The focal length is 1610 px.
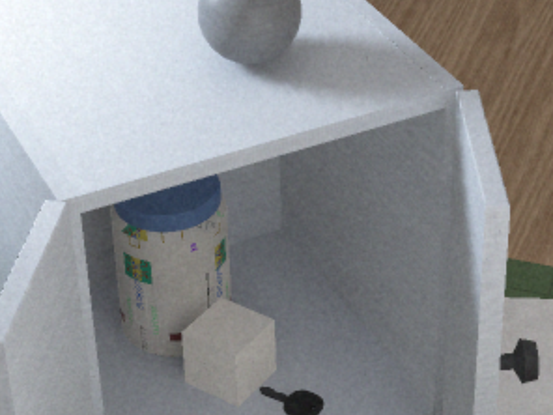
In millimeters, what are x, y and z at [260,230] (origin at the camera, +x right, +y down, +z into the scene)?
(-13, 19, 1334)

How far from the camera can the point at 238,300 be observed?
126.8cm

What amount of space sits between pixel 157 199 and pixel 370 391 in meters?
0.21

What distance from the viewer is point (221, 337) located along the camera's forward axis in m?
1.16

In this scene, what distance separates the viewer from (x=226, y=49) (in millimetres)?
1009

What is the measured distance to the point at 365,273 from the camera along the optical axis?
120.5 centimetres

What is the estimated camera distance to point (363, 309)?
48.34 inches

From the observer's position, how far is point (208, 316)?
117.6 centimetres

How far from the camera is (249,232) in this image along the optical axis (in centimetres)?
133.0

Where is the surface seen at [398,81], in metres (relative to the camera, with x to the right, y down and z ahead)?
(0.077, -0.079, 1.015)

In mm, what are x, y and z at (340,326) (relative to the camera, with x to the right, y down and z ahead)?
(49, 91, 1239)

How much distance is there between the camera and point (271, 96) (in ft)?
3.29

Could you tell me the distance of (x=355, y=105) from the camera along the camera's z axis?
3.256 feet
